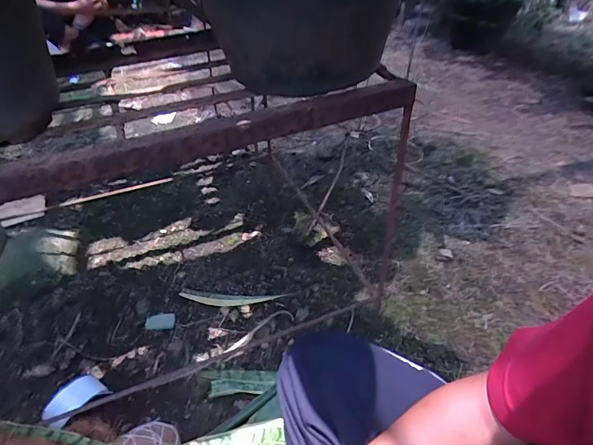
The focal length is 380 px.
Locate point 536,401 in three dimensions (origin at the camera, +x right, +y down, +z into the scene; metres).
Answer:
(0.199, 0.149, 0.315)

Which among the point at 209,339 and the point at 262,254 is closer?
the point at 209,339

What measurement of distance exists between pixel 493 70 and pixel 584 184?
3.730 feet

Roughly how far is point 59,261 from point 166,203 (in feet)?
0.937

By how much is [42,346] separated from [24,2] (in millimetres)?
645

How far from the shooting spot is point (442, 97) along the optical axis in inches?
65.99

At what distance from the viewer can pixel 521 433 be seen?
328mm

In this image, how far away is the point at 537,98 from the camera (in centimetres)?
169.5

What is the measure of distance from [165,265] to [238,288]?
0.632 ft

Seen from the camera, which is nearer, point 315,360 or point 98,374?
point 315,360

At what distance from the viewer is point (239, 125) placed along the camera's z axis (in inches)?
13.18

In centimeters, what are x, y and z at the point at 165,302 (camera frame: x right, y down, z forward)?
(-27.2, 16.6, 78.7)

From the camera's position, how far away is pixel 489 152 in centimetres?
128.3

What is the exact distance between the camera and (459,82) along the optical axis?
1.873 metres

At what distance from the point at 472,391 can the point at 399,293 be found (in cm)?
44.4

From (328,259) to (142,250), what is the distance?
44.9 cm

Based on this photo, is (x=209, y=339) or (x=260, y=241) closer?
(x=209, y=339)

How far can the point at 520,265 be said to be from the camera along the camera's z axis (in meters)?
0.874

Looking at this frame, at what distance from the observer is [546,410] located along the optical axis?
0.308m

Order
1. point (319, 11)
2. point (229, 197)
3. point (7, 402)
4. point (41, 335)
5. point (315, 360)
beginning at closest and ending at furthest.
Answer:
1. point (319, 11)
2. point (315, 360)
3. point (7, 402)
4. point (41, 335)
5. point (229, 197)

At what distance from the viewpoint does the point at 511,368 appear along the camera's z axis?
1.135 feet

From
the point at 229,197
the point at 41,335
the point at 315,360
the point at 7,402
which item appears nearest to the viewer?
the point at 315,360

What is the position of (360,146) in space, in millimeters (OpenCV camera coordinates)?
(208, -246, 1234)
